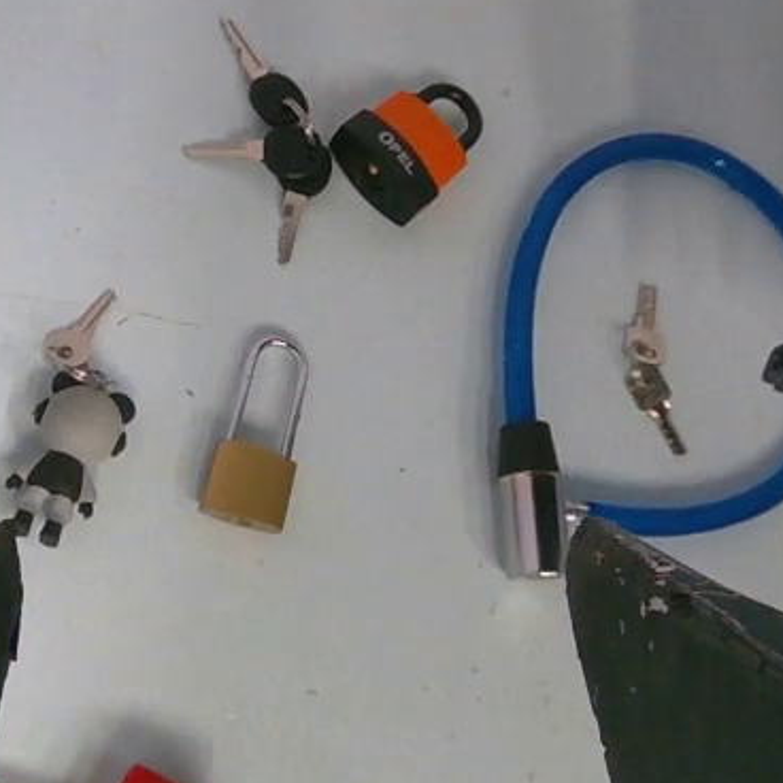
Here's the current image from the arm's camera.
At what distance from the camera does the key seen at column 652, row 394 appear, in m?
approx. 0.40 m
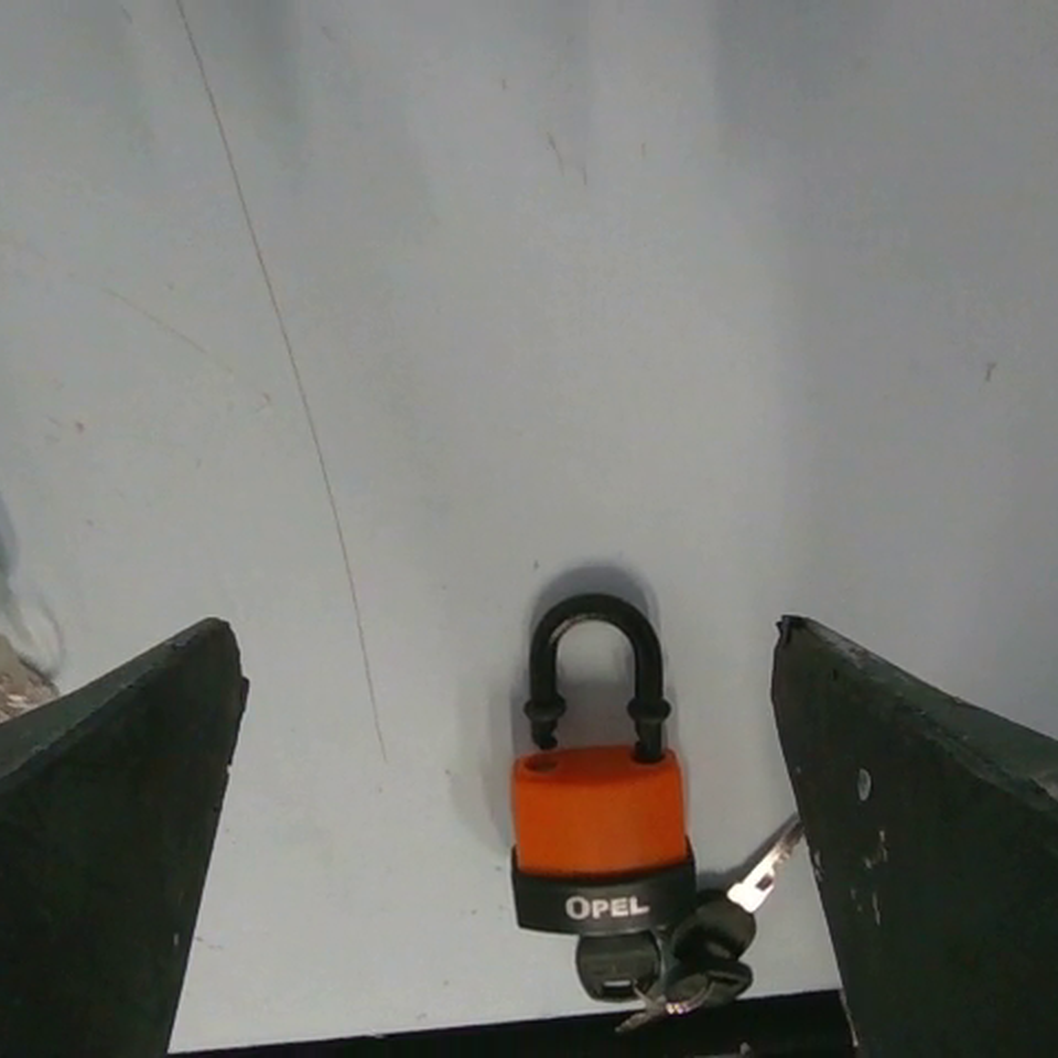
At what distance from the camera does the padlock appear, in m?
approx. 0.23 m
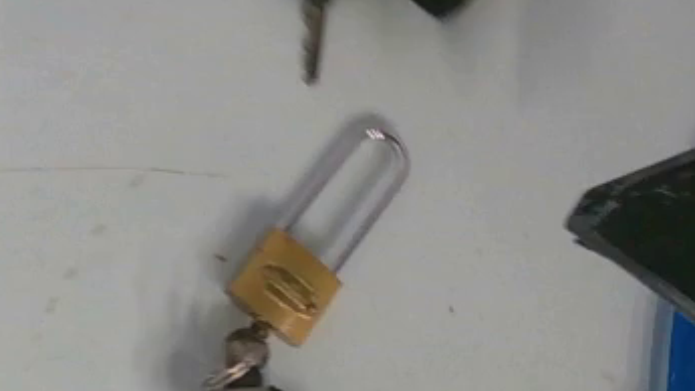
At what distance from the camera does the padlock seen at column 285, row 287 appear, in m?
approx. 0.27 m
